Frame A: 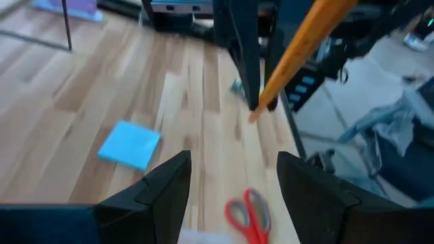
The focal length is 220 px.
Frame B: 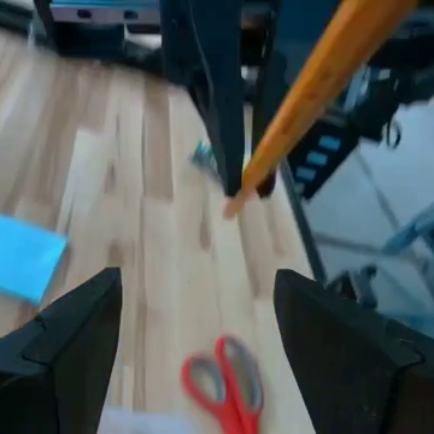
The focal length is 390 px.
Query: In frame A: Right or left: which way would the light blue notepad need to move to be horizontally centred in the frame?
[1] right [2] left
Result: 1
